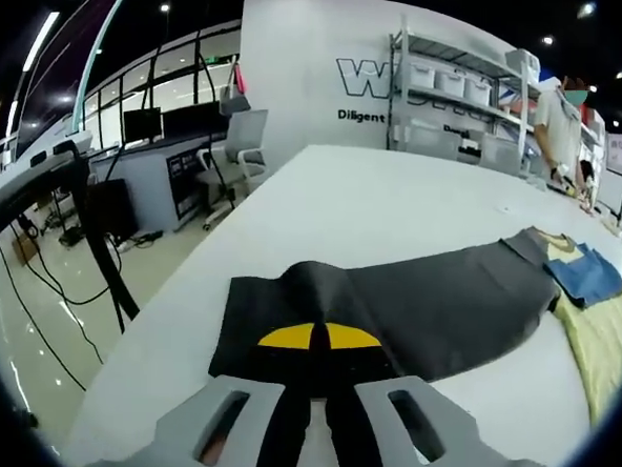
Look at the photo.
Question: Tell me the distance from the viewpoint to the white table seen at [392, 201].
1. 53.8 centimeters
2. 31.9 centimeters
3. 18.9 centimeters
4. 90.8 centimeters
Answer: 2. 31.9 centimeters

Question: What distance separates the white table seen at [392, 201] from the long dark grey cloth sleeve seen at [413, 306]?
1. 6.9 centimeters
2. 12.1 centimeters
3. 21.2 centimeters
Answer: 3. 21.2 centimeters

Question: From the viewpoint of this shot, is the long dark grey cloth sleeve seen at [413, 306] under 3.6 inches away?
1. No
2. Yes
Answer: 1. No

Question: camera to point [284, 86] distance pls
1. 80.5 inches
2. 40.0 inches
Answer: 1. 80.5 inches

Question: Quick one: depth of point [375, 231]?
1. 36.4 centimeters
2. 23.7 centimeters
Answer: 2. 23.7 centimeters

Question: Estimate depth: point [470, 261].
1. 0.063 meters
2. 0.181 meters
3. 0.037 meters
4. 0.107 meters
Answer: 2. 0.181 meters

